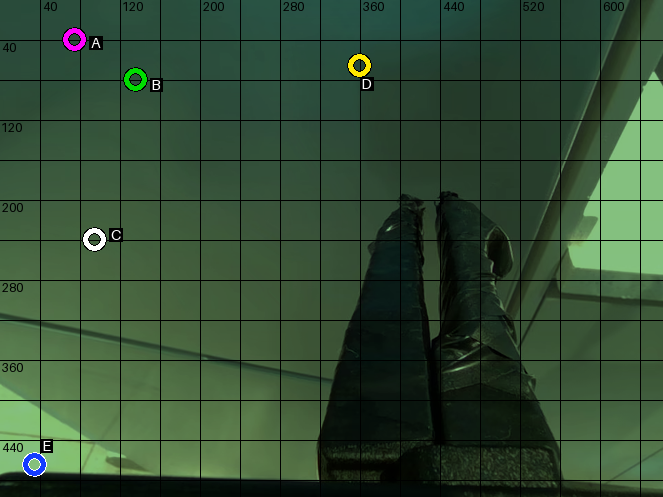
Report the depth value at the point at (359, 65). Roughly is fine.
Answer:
16 cm
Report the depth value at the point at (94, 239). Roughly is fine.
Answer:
30 cm
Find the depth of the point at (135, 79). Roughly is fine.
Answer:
19 cm
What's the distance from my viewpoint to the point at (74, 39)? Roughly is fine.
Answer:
19 cm
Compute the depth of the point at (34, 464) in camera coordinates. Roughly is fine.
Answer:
114 cm
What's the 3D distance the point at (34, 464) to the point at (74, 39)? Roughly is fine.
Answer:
128 cm
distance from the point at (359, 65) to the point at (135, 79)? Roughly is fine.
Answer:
10 cm
